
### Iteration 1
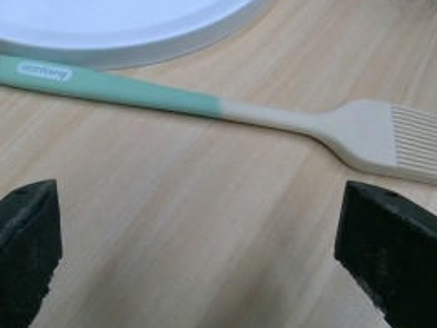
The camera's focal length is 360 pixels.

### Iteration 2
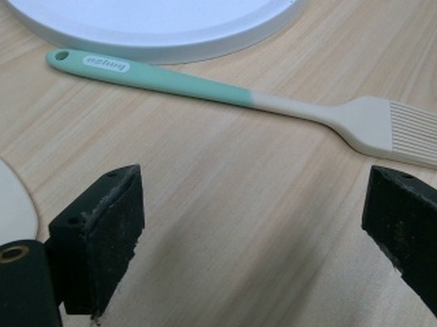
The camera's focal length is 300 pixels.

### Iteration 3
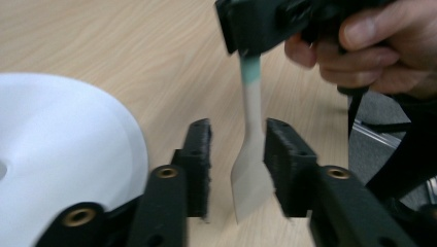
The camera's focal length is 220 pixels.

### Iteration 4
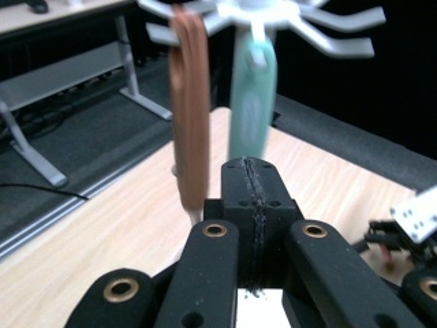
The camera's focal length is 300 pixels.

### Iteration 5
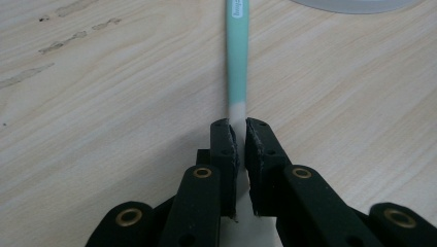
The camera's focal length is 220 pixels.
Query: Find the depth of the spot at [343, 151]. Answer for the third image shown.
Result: 26.0 cm
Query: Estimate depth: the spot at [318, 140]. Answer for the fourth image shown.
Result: 168.0 cm
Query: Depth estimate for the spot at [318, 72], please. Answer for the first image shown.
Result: 17.5 cm
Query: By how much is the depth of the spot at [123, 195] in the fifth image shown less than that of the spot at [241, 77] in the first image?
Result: 5.6 cm
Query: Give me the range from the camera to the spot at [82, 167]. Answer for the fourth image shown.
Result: 158.9 cm
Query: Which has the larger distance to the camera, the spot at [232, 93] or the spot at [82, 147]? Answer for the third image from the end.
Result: the spot at [232, 93]
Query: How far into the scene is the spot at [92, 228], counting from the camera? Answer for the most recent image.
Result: 10.6 cm
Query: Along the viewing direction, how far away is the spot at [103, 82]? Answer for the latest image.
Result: 13.2 cm
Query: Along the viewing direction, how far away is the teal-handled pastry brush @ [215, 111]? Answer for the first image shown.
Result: 14.9 cm
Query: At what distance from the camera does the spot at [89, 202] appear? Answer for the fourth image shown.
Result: 57.1 cm
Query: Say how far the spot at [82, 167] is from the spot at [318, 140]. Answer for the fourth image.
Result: 131.1 cm
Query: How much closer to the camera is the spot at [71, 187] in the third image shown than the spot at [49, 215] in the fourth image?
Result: 120.1 cm
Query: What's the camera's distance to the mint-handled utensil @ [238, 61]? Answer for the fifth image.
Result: 13.7 cm
